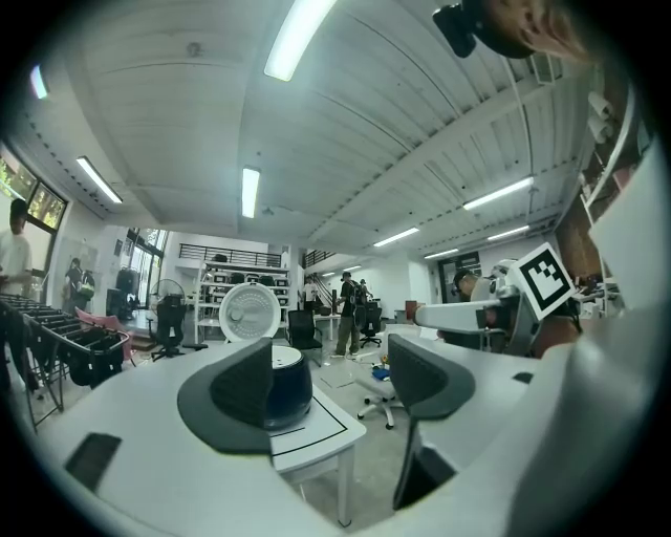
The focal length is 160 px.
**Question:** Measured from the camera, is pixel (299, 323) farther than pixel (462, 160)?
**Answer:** Yes.

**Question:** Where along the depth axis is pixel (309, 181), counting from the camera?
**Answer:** Pixel (309, 181) sits about 2.25 m away.

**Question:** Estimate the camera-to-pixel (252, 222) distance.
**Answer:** 3.35 m.

